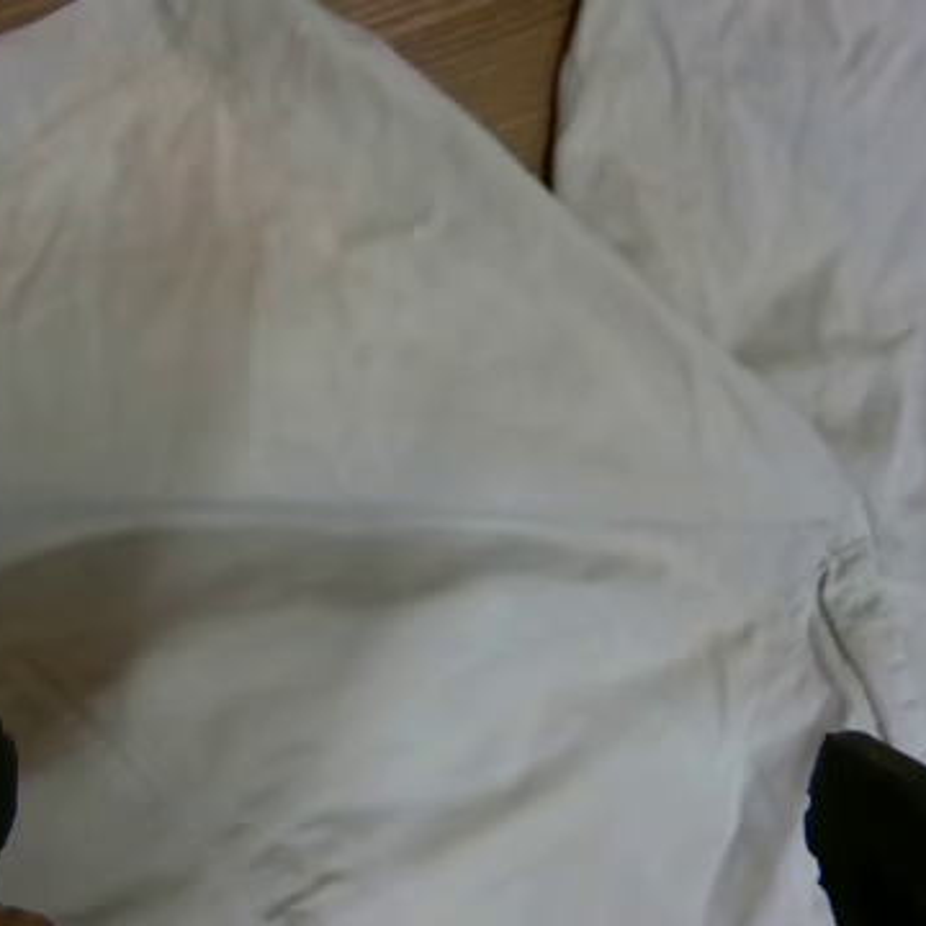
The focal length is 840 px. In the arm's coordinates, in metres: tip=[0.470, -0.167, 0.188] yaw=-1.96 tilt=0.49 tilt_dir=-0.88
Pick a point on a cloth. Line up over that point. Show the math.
Cloth: at (423, 500)
Spot straight below the gripper: (274, 545)
Gap right in the image ≈ 0.052 m
Gap up in the image ≈ 0.015 m
Image right, in the arm's axes = (cos(yaw), sin(yaw)) = (cos(-1.96), sin(-1.96)) = (-0.379, -0.925)
Image up, in the arm's axes = (-sin(yaw), cos(yaw)) = (0.925, -0.379)
Move = gap right · image right + gap up · image up = 0.052 · (-0.379, -0.925) + 0.015 · (0.925, -0.379) = (-0.006, -0.054) m
Goal = tip + move = (0.470, -0.167) + (-0.006, -0.054) = (0.464, -0.221) m
Length of the move = √((-0.006)² + (-0.054)²) = 0.054 m
Lined up to begin with (within 0.02 m)? 0.054 ≥ 0.02, so no
